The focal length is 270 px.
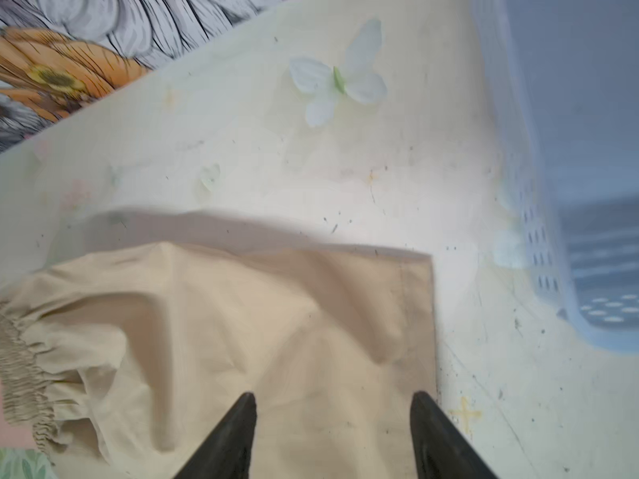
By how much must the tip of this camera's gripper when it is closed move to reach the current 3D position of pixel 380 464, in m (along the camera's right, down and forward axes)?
(0.051, 0.137, 0.140)

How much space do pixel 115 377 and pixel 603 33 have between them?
0.514m

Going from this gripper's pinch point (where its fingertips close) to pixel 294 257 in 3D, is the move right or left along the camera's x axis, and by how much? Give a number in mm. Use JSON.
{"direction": "left", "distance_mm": 29}

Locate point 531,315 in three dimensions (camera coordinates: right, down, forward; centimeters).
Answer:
(16.6, 5.6, 19.9)

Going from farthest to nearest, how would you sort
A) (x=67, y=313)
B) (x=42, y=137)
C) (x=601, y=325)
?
(x=42, y=137)
(x=67, y=313)
(x=601, y=325)

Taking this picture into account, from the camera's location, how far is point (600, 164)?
7.43 inches

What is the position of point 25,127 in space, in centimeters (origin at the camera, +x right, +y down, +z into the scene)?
(-55.0, -19.7, 54.7)

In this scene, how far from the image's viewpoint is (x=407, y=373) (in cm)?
23.1

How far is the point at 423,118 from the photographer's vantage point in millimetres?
246

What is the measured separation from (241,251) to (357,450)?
0.738ft

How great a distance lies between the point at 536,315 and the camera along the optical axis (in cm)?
19.7

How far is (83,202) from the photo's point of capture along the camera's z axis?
462 millimetres

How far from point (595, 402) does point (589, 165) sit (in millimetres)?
163

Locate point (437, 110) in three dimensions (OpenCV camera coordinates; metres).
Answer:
(0.107, -0.108, 0.241)

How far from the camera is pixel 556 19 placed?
0.684 ft

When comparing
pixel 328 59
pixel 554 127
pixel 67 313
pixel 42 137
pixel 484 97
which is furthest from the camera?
pixel 42 137

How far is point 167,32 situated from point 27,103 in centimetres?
30.9

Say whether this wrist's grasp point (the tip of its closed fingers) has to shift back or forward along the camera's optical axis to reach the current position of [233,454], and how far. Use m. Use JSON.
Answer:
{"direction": "back", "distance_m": 0.022}

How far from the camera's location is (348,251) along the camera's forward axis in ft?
0.868

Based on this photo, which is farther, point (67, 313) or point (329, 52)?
point (67, 313)

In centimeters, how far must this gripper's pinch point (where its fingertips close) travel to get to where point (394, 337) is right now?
16.2

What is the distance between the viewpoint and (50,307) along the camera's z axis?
1.039 feet

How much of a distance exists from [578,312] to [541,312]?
3.32 inches

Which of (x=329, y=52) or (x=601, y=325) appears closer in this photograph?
(x=601, y=325)

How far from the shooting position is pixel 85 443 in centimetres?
30.3

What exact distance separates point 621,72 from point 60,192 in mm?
734

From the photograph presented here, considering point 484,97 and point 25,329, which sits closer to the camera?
point 484,97
